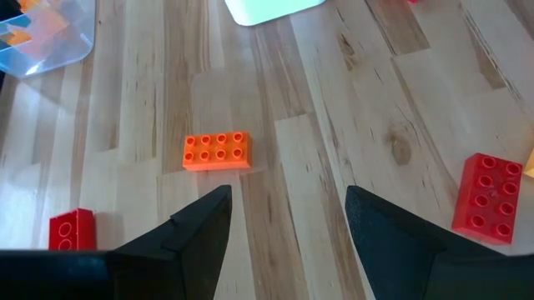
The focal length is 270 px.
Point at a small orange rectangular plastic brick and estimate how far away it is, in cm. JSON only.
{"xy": [218, 151], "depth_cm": 25.5}
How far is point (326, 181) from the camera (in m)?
0.250
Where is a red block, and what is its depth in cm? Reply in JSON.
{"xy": [486, 204], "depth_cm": 20.0}
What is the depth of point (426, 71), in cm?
27.1
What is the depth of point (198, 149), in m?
0.263
